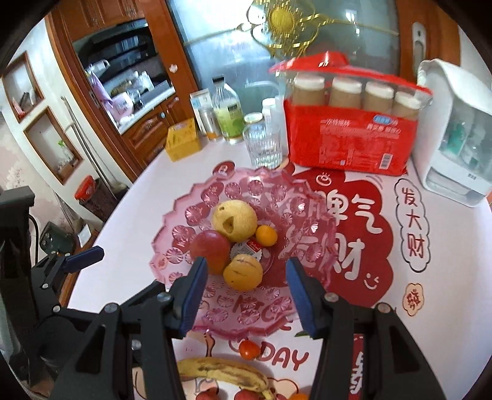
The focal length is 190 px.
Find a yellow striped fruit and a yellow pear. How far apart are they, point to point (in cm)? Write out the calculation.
Yellow striped fruit: at (243, 272), depth: about 23.7 cm
Yellow pear: at (235, 220), depth: about 28.5 cm
Offset across the image: about 6.7 cm
Depth offset = 28.5 - 23.7 = 4.8 cm
Total distance = sqrt(offset across the image^2 + depth offset^2) = sqrt(6.7^2 + 4.8^2) = 8.2 cm
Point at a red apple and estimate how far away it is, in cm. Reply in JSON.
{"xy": [210, 249], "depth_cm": 25.4}
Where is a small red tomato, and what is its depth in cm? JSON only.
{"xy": [248, 349], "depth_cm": 20.1}
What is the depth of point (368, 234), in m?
0.28
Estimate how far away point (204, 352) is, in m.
0.22
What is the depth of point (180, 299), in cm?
7.6
